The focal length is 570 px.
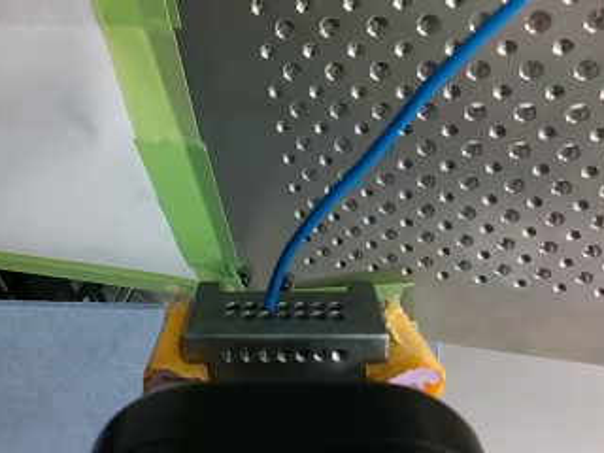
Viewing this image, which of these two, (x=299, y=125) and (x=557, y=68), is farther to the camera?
(x=299, y=125)

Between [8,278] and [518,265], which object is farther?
[8,278]

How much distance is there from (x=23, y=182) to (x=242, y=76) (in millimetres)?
204

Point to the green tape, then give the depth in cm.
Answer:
(176, 159), 32.3 cm

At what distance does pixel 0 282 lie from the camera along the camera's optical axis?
2.002ft

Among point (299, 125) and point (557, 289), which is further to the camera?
point (557, 289)

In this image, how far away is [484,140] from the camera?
265 millimetres

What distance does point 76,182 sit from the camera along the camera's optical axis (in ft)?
1.203

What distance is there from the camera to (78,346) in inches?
18.25

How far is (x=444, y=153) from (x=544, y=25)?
0.233 ft

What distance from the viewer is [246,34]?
25.7 centimetres

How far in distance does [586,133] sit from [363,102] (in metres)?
0.095

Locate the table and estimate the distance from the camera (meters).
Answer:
(535, 189), 0.277 meters

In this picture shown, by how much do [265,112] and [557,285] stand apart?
18.7cm

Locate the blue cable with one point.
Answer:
[401,123]

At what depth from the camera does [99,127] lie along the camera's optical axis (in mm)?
324

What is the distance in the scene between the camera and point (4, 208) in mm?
418

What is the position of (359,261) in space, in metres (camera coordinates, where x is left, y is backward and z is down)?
(-0.035, -0.346, 0.021)

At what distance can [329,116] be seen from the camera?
27.6cm

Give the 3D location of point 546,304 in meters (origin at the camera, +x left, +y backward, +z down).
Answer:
(-0.139, -0.331, 0.045)
